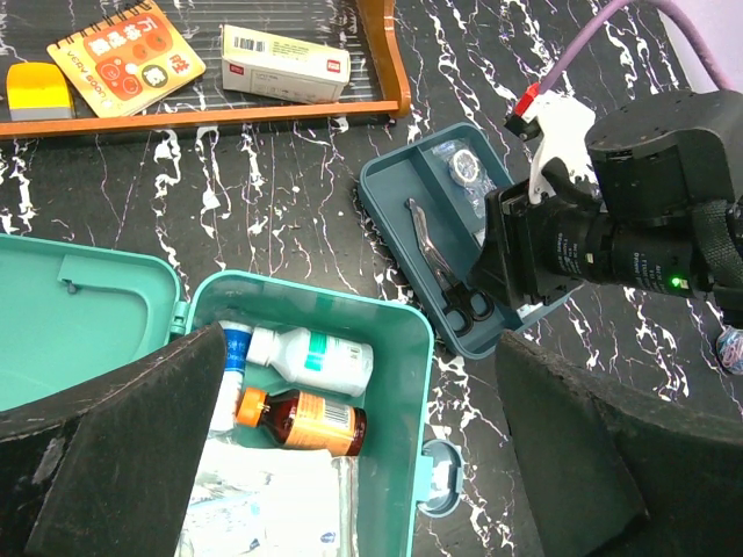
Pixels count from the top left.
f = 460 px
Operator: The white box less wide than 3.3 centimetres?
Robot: No
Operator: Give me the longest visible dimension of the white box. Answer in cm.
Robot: 11.1 centimetres
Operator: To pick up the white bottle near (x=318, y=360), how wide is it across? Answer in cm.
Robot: 4.1 centimetres
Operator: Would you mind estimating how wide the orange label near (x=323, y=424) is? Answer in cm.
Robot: 4.7 centimetres
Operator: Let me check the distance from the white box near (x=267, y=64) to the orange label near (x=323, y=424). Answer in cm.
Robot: 30.7 centimetres
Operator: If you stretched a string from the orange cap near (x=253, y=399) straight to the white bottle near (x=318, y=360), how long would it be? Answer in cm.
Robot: 5.8 centimetres
